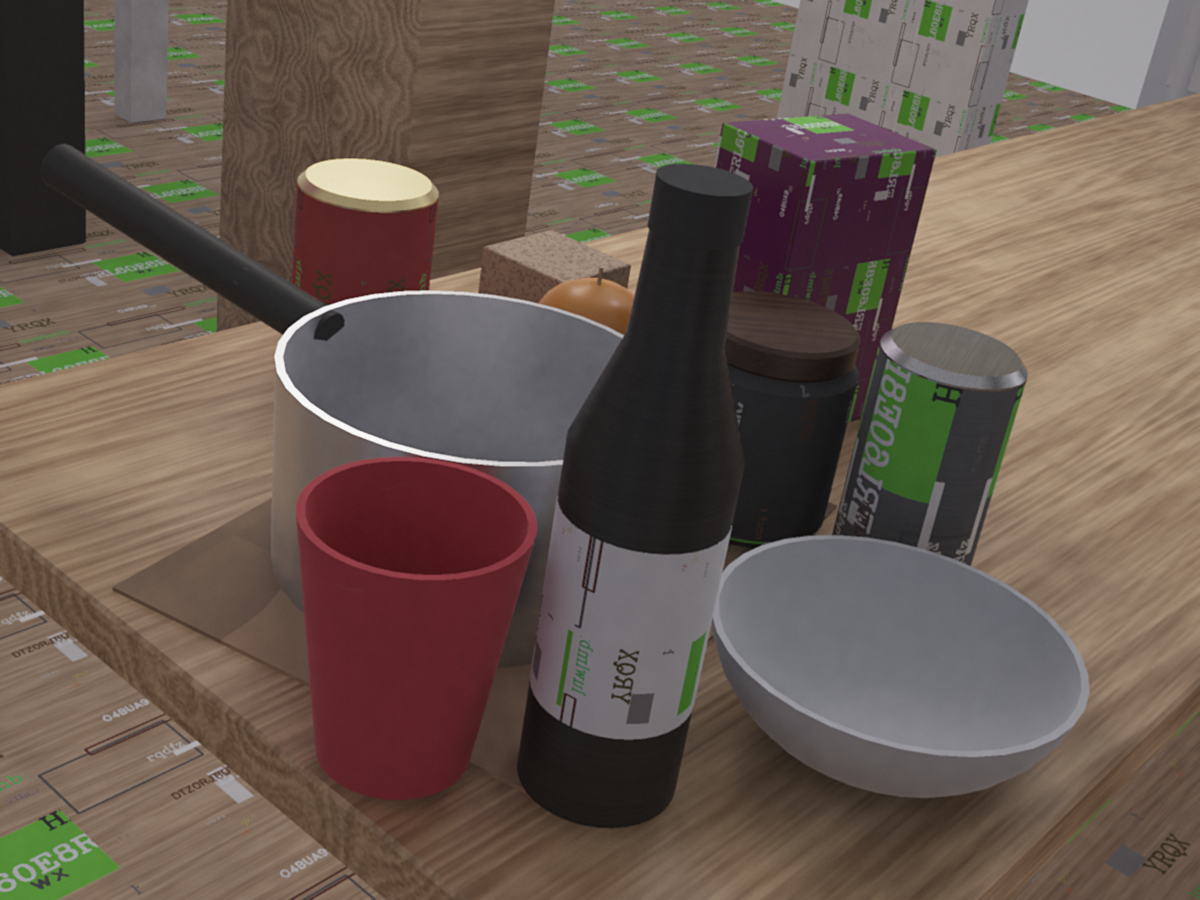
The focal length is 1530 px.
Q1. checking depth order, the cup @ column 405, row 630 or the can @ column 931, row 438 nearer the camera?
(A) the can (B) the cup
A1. B

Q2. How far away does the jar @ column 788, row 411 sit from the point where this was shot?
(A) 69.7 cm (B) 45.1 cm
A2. A

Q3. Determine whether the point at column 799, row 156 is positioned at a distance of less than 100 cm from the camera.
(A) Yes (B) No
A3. A

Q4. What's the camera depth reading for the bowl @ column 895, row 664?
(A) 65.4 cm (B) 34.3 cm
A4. A

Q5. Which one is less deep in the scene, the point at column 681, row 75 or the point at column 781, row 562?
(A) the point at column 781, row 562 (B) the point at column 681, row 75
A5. A

